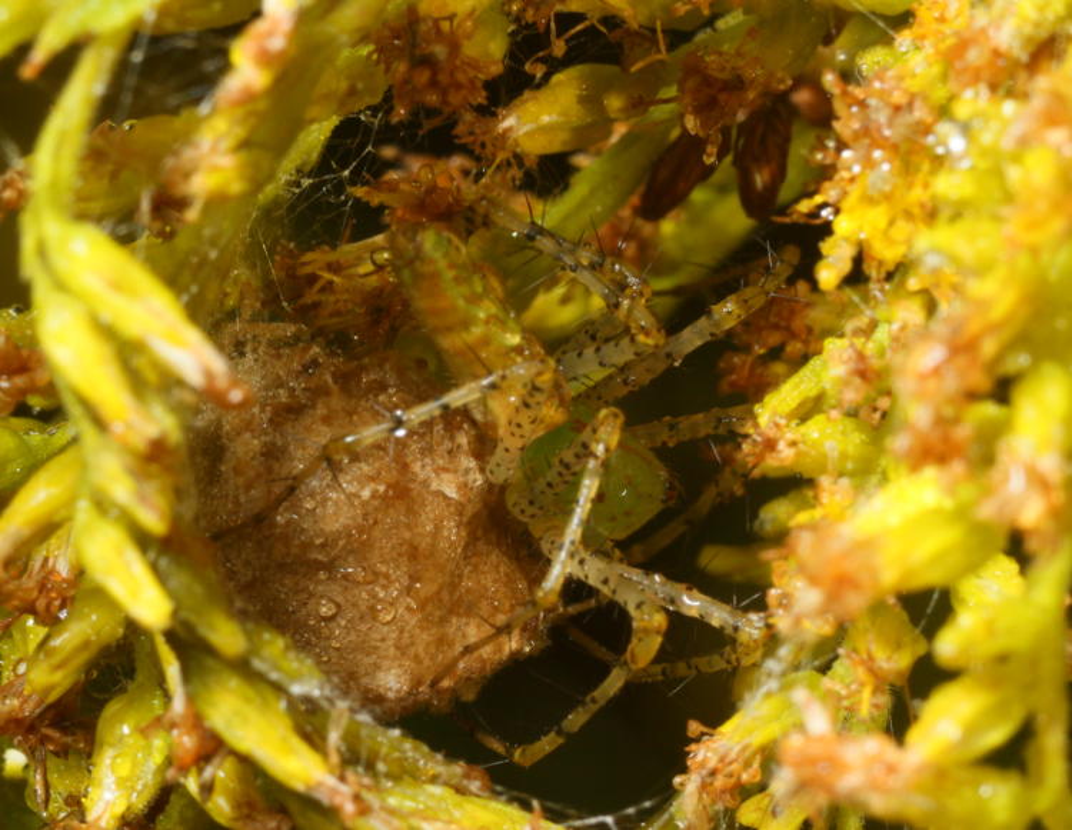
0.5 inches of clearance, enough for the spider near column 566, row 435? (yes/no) no
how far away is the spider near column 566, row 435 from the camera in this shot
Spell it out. four inches
